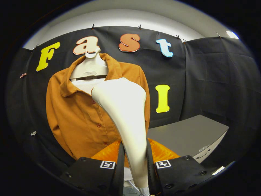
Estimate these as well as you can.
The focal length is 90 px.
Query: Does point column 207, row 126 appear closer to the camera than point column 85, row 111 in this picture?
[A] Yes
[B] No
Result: [B] No
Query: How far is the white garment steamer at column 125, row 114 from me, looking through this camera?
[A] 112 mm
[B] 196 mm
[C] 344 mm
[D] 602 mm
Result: [A] 112 mm
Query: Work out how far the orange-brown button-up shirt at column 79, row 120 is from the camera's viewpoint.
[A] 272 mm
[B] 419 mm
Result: [A] 272 mm
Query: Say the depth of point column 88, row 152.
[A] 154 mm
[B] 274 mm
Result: [B] 274 mm
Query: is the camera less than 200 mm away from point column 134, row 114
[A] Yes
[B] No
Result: [A] Yes
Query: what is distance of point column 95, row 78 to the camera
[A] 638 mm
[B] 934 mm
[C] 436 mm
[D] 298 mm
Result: [D] 298 mm
